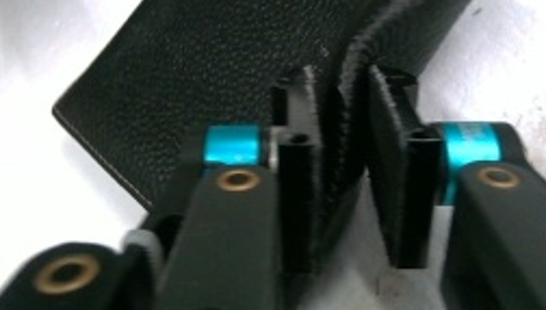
- Tell me the distance between the camera and the spot at 473,35. A rough figure will do. Write numbers in words.
- One hundred eighteen millimetres
- Depth ordering question: the spot at 534,74 in front of the spot at 469,295 relative to the camera? Reply YES or NO.
- NO
- does the camera sit more than 500 millimetres from the spot at 24,14
Reply YES or NO.
- NO
- Please report the distance between the lens and the spot at 345,189. A rough figure will do. Write numbers in words.
- Ninety-five millimetres
- Between the spot at 248,176 and the spot at 122,174, what's closest to the camera?
- The spot at 248,176
- How far does the spot at 24,14 sit from the spot at 122,174? A rough figure will do. Write numbers in words.
- One hundred sixty-three millimetres
- Let me check the distance from the spot at 534,74 to the spot at 469,295. A rough figure will do. Write numbers in words.
- Sixty-four millimetres
